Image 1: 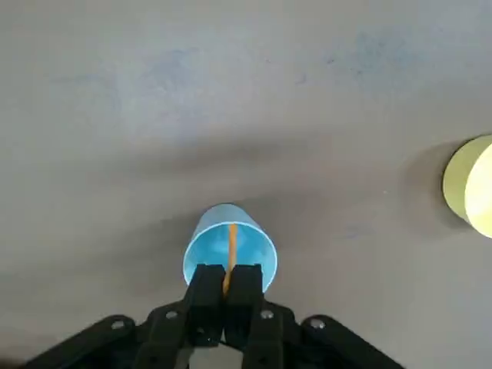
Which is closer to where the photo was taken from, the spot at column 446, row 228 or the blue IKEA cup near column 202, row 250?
The blue IKEA cup near column 202, row 250

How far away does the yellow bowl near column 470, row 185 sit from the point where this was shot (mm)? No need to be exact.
About 295 mm

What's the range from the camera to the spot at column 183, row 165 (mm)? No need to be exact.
About 294 mm

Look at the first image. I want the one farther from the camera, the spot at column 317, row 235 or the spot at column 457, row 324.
The spot at column 457, row 324

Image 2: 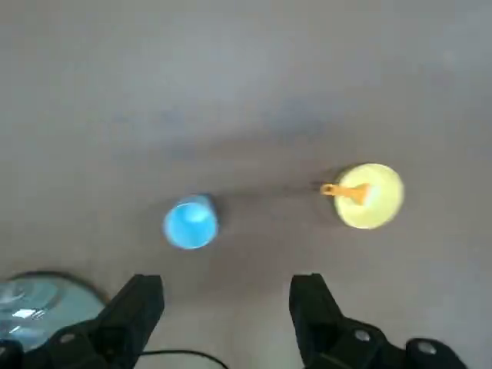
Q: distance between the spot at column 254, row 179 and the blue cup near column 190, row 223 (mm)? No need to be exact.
About 139 mm

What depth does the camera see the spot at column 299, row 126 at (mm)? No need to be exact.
About 515 mm

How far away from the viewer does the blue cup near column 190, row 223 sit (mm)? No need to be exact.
About 532 mm

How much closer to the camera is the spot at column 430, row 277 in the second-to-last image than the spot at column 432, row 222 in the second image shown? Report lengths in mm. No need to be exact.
217 mm

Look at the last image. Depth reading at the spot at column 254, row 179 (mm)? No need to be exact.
About 532 mm

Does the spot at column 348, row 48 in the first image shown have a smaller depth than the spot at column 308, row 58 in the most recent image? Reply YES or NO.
YES

